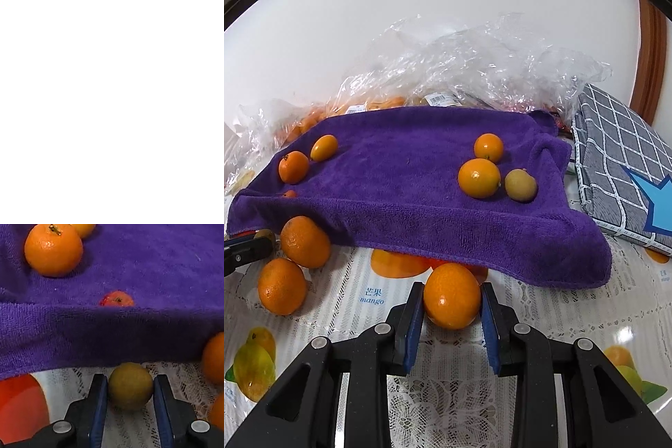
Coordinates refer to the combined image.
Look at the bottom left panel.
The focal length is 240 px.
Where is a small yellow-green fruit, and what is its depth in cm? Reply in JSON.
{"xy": [131, 385], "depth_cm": 11.3}
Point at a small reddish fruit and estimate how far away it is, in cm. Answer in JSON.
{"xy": [116, 299], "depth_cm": 14.6}
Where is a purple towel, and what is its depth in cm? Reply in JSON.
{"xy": [154, 245], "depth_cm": 23.5}
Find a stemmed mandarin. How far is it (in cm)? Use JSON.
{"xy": [53, 247], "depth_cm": 14.6}
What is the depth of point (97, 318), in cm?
11.6
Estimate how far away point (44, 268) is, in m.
0.15
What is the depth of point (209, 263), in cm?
24.6
